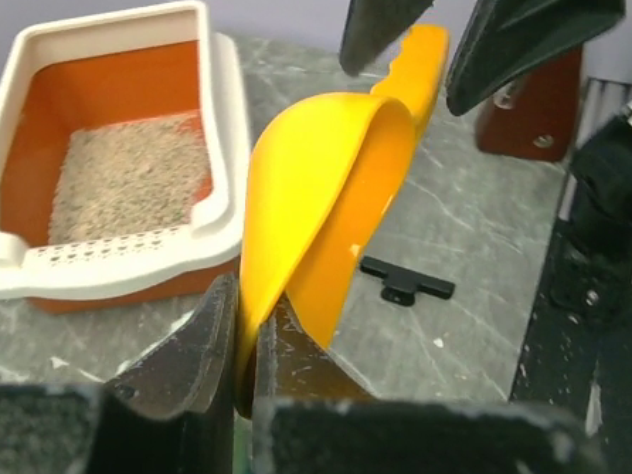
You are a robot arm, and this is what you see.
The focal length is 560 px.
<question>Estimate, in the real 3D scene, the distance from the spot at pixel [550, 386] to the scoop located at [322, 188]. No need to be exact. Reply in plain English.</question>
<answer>Around 46 centimetres, point to point.</answer>
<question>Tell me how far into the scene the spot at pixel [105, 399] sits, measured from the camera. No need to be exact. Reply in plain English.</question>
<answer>Maybe 4 centimetres.</answer>
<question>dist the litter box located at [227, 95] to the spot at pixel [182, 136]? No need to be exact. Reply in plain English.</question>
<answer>About 16 centimetres, straight-line.</answer>
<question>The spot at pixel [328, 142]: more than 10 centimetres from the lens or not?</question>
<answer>Yes.</answer>
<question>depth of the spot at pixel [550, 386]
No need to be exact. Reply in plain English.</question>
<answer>I'd say 52 centimetres.</answer>
